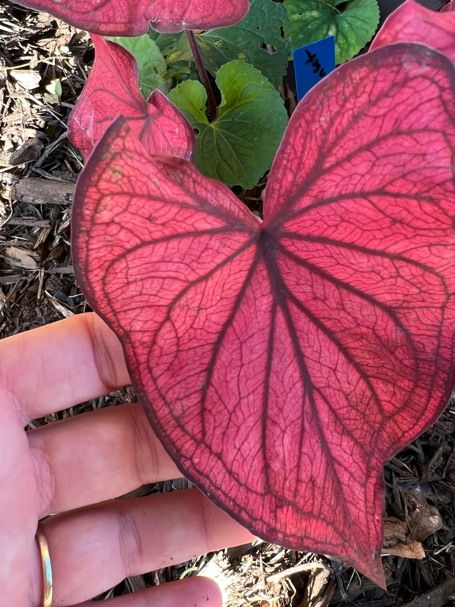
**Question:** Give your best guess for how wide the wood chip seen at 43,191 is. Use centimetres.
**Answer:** 1.6 centimetres

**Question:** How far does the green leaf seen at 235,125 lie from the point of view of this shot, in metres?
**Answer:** 0.380 metres

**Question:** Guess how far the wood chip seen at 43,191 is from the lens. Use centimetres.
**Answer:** 44.9 centimetres

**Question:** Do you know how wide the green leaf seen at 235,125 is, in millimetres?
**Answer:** 65 millimetres

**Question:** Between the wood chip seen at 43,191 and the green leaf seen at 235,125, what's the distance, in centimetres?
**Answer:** 14.0 centimetres

